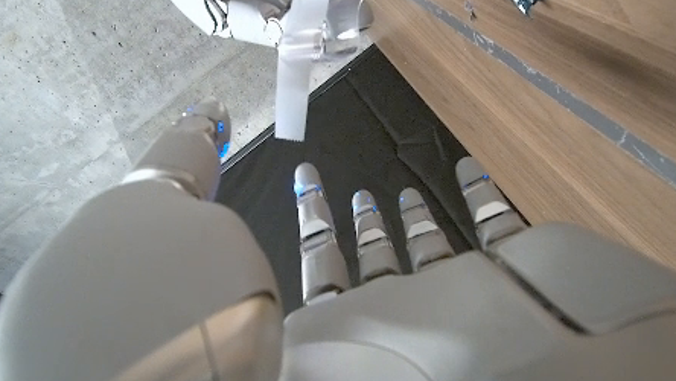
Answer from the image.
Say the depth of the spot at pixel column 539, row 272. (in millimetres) I'd say 65 millimetres.
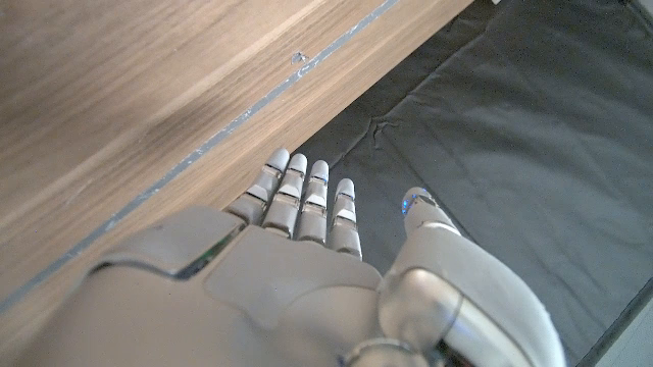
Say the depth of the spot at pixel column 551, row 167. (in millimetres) I'd say 583 millimetres.
